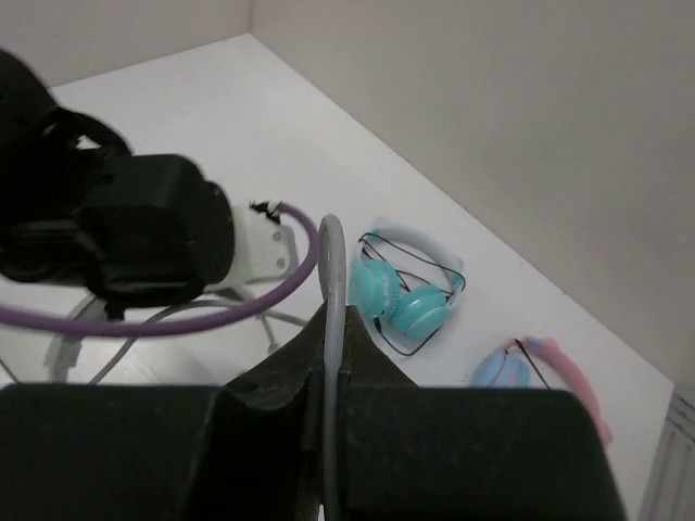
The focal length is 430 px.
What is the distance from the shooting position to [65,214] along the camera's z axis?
0.650ft

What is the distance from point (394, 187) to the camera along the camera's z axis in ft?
2.63

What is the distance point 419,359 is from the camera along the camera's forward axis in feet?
2.03

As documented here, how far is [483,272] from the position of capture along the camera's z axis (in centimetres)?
74.6

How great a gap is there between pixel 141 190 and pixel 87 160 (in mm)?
45

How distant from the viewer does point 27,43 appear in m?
0.63

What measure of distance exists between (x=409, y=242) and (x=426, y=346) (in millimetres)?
181

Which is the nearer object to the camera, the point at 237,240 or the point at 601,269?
the point at 237,240

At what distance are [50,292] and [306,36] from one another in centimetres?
64.9

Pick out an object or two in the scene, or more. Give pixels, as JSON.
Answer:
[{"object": "thin grey cable", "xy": [332, 255]}]

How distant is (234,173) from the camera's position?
2.328 ft

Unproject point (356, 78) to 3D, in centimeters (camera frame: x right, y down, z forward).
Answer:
(-0.1, -34.7, 82.4)

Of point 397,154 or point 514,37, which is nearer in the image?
point 514,37

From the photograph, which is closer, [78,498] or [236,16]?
[78,498]

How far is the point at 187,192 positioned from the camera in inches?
8.14

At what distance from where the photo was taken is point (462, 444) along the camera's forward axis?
1.20 inches

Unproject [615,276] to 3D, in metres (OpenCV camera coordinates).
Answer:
(0.426, 0.031, 0.697)

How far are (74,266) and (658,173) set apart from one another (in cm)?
67.4
